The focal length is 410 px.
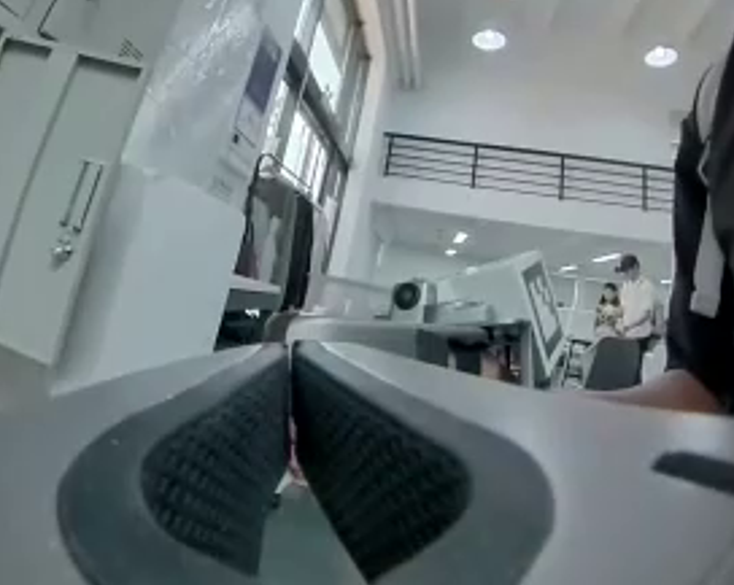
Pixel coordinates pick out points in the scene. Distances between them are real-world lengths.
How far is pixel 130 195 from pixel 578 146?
226.06 inches

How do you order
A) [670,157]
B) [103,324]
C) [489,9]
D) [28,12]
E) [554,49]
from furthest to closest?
[670,157] > [554,49] > [489,9] > [103,324] > [28,12]

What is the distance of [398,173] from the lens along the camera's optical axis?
511.5 cm

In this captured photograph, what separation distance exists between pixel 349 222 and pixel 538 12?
10.932 ft

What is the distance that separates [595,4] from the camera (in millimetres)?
3564

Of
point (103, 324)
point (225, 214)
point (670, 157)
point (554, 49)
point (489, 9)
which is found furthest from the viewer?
point (670, 157)

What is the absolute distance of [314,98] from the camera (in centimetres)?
339.6

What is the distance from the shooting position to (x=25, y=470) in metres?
0.06

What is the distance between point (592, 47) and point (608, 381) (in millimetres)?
3974

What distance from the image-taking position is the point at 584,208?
5260 millimetres

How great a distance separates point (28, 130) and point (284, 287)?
195.0 cm

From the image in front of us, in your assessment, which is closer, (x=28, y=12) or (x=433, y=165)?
(x=28, y=12)

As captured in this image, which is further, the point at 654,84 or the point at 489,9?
the point at 654,84

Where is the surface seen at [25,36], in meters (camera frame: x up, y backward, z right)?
(0.336, -0.372, -0.486)

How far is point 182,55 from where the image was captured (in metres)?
0.87

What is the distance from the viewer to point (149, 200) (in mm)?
770

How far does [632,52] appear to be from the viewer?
13.759ft

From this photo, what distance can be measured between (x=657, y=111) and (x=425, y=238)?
3.81m

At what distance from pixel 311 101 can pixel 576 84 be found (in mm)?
3903

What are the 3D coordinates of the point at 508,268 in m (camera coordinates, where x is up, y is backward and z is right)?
(0.011, -0.232, 0.079)

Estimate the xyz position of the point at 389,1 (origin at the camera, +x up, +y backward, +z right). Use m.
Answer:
(3.218, -3.829, 0.380)

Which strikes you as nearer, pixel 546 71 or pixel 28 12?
pixel 28 12

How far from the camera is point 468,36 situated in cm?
443.5
